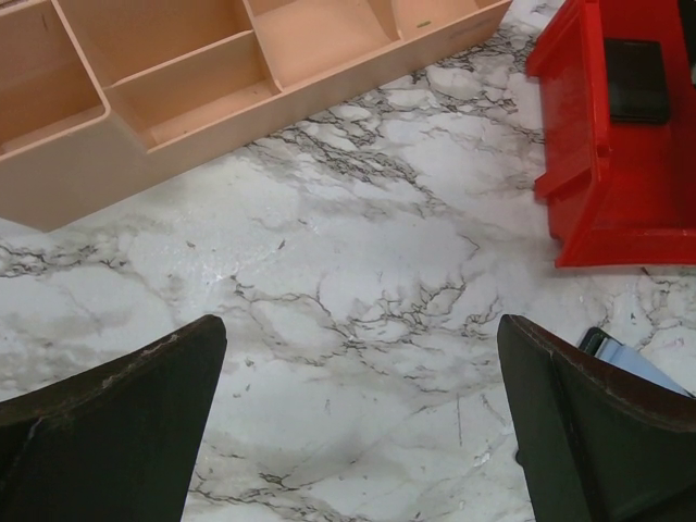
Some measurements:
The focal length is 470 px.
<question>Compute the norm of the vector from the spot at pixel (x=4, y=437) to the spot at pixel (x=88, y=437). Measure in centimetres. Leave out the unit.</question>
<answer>1.9</answer>
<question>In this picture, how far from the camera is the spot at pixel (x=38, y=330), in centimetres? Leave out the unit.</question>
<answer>28.8</answer>
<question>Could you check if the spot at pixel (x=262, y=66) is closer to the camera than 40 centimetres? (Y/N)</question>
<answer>Y</answer>
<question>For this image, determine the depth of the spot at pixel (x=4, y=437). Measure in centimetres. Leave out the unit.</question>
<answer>6.5</answer>
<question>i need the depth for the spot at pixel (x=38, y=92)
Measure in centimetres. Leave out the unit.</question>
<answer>27.4</answer>
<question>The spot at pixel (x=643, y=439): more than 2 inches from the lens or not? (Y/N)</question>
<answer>Y</answer>
